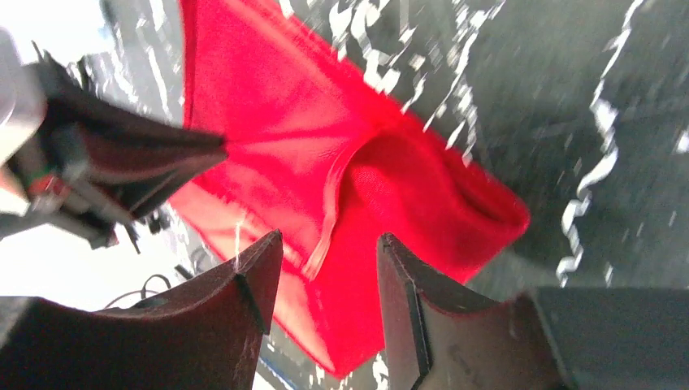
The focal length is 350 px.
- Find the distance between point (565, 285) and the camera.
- ~13.7 cm
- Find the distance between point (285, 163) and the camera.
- ~22.4 cm
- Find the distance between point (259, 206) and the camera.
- ~27.3 cm
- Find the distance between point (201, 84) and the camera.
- ~25.1 cm
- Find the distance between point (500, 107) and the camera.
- ~12.4 cm
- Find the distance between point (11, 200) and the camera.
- ~14.2 cm
